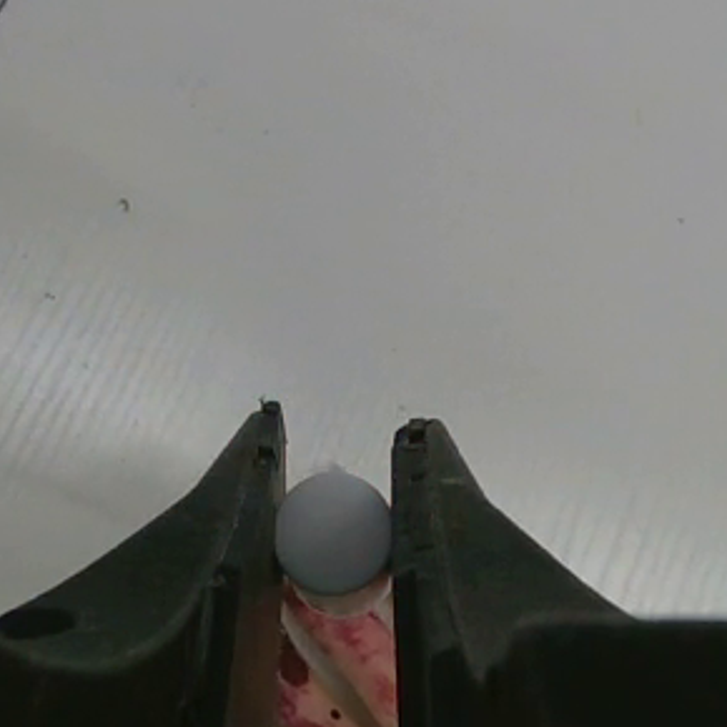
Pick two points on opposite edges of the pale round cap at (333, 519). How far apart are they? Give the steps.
Physical span ≈ 1.6 cm
Edges: (333, 467), (333, 597)
Span in pixels = 597 − 467 = 130 px
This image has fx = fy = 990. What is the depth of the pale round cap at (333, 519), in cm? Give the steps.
Distance = focal length × physical span ÷ span in pixels = 990 × 1.6 ÷ 130 = 12.2 cm
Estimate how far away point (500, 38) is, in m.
0.283
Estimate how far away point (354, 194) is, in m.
0.262
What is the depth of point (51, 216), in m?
0.237
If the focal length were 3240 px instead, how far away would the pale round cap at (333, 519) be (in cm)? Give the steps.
Distance = focal length × physical span ÷ span in pixels = 3240 × 1.6 ÷ 130 = 39.9 cm
